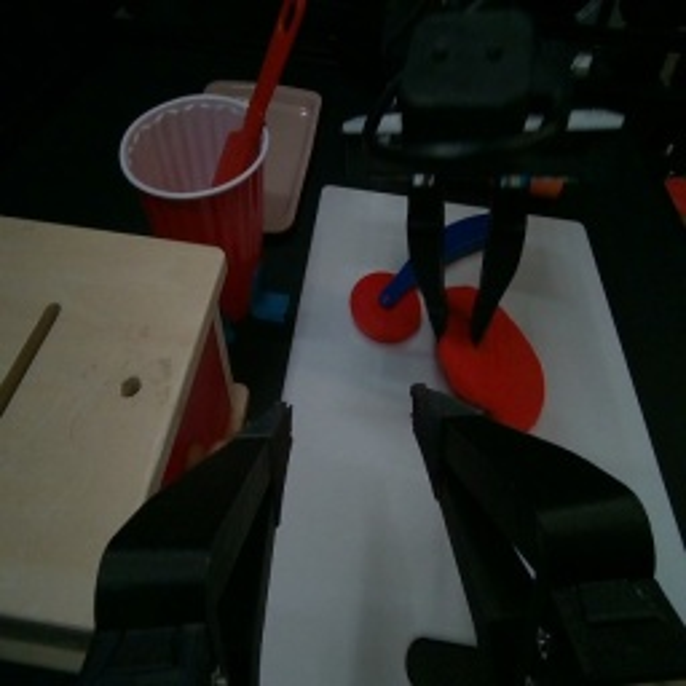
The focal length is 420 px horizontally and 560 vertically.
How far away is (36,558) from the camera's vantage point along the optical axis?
0.147 meters

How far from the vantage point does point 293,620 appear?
0.243 meters

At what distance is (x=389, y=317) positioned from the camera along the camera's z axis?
0.345 m

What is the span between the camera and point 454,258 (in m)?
0.392

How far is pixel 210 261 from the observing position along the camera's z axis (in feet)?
0.741

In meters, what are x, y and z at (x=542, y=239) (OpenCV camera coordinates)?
(0.200, -0.081, 0.421)

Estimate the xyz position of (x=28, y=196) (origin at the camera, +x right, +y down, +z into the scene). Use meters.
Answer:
(-0.314, -0.112, 0.413)

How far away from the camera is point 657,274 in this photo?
1.337ft

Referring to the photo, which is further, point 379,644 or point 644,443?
point 644,443

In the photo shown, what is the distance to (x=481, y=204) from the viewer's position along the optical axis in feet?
1.454

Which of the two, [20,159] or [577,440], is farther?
[20,159]

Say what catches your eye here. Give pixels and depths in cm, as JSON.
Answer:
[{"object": "white board", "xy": [349, 537], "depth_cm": 26.8}]

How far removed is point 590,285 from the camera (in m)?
0.393

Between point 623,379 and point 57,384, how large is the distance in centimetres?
38.9

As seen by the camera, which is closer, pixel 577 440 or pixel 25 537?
pixel 25 537

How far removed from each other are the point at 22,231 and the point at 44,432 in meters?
0.106

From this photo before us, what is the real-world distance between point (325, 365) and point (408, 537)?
0.378 feet

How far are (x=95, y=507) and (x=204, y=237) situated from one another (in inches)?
6.12
